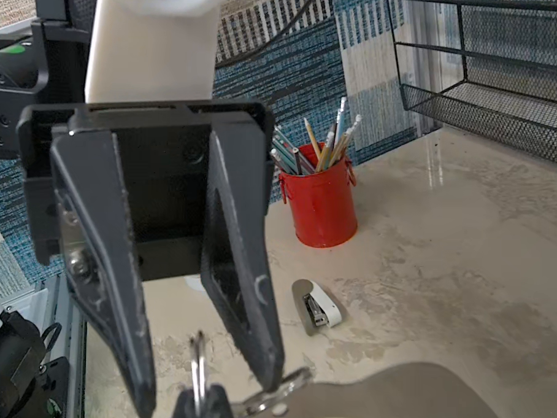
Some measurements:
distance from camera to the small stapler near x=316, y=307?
Around 514 mm.

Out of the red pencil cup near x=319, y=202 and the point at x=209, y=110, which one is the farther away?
The red pencil cup near x=319, y=202.

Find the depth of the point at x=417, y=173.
Around 733 mm.

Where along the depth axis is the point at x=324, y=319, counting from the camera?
Around 510 mm.

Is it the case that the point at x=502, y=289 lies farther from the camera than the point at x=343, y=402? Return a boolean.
True

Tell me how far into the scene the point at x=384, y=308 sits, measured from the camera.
Around 523 mm.

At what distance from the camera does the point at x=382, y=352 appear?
Around 478 mm.

